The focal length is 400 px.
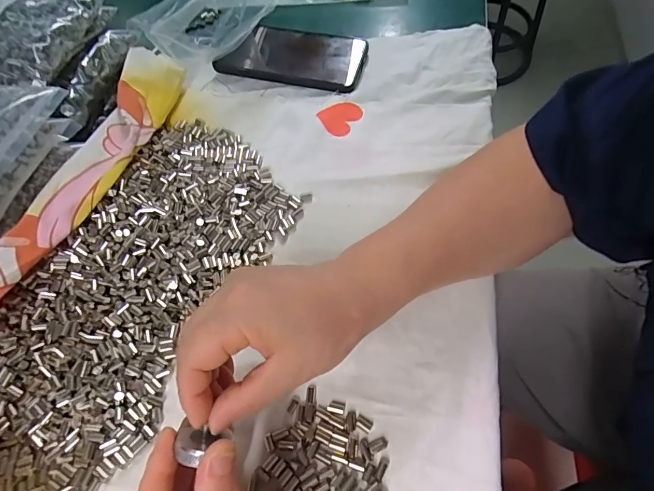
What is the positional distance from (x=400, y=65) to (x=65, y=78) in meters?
0.338

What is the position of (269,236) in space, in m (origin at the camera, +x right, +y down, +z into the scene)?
(-0.049, -0.007, 0.343)

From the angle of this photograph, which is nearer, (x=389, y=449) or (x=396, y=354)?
(x=389, y=449)

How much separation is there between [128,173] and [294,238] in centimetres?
16.6

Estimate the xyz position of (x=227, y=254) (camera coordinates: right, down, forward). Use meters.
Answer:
(-0.081, 0.007, 0.332)

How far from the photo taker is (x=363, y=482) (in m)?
0.246

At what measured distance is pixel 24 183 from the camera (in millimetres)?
341

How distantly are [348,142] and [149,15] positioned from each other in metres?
0.246

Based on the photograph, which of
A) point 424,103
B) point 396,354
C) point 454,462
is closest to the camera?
point 454,462

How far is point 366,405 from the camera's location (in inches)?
10.66

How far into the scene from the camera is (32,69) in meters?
0.349

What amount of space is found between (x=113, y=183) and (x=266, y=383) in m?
0.248

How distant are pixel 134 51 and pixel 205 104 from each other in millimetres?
97

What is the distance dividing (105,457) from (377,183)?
0.947ft

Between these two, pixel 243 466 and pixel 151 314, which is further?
pixel 151 314

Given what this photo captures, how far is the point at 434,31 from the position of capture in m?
0.460

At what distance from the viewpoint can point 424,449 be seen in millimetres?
255

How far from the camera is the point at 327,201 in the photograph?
0.360 meters

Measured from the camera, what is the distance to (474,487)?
0.796 ft

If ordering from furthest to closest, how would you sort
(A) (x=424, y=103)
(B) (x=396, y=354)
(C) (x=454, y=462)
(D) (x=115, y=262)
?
(A) (x=424, y=103) → (D) (x=115, y=262) → (B) (x=396, y=354) → (C) (x=454, y=462)

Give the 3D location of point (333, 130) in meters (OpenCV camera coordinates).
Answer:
(0.006, -0.114, 0.401)

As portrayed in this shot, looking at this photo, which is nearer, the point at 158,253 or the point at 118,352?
the point at 118,352

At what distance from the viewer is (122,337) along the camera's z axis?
11.91 inches
